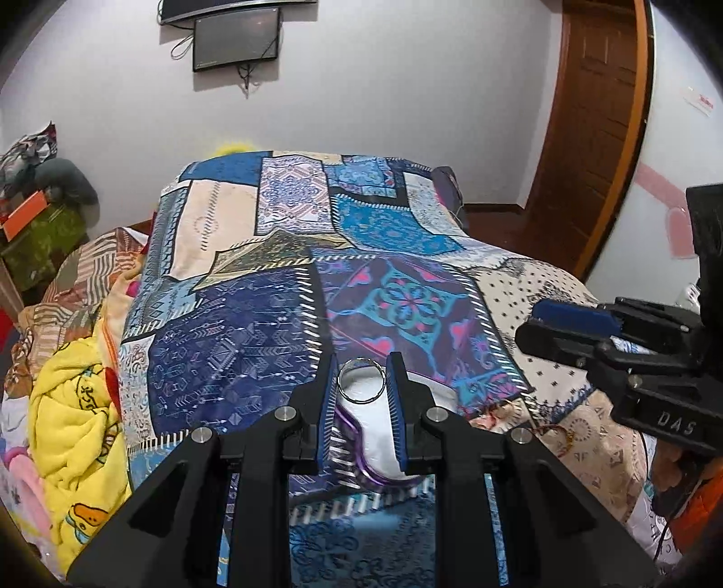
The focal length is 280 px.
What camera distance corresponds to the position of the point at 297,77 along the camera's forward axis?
40.31 inches

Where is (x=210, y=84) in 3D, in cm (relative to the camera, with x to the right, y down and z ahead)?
(-72.1, -98.0, 88.9)

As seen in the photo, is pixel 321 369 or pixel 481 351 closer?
pixel 321 369

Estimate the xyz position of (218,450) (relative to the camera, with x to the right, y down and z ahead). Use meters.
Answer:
(-0.041, 0.045, 0.061)

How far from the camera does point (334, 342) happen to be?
27.4 cm

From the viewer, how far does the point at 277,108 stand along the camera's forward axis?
1.106 m

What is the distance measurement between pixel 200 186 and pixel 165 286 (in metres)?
0.303

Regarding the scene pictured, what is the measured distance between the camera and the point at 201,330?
25.3 cm

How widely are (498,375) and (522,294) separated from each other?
15.3 cm

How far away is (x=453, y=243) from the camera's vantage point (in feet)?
1.957

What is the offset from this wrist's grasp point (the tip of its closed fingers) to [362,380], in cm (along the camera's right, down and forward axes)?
(-0.1, 3.8, 9.2)

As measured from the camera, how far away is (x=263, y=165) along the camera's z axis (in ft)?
2.158

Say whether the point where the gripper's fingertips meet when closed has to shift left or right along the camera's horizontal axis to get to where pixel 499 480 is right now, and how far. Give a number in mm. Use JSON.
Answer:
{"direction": "right", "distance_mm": 38}

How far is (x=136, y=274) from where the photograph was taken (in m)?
0.459

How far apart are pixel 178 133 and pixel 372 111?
3.338 feet

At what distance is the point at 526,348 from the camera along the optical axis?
11.9 cm

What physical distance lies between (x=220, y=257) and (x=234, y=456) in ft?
1.510

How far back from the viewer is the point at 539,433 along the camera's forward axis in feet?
0.696

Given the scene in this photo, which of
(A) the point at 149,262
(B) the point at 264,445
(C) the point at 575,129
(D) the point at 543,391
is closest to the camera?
(B) the point at 264,445

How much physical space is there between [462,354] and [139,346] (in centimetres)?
38.8

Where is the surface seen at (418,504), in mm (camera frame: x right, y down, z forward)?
(41, 155, 156)

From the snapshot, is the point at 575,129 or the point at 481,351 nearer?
the point at 481,351

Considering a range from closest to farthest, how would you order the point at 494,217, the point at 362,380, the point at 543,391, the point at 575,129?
the point at 362,380 → the point at 543,391 → the point at 575,129 → the point at 494,217

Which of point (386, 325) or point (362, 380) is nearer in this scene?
point (362, 380)

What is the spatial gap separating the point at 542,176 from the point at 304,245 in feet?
7.044

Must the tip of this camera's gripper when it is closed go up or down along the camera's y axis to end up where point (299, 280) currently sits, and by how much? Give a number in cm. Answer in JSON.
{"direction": "up", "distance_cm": 4.8}

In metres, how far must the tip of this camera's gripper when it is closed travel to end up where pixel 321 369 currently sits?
0.029
